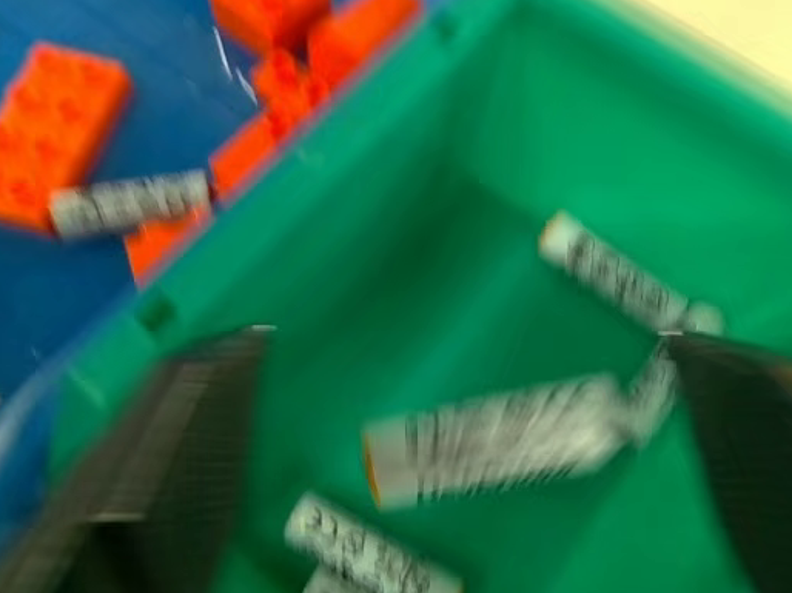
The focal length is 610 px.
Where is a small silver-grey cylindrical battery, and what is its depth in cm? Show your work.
Location: (114, 207)
Opposite edges: (52, 216), (209, 194)
Size in the image = √((209 − 52)² + (216 − 194)²) = 159 px
Real size ≈ 4.6 cm
Depth = focal length × real size ÷ size in the image = 610 × 4.6 ÷ 159 = 17.6 cm
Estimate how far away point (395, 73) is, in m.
0.136
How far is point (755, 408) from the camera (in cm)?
7.4
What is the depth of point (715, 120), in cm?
14.3
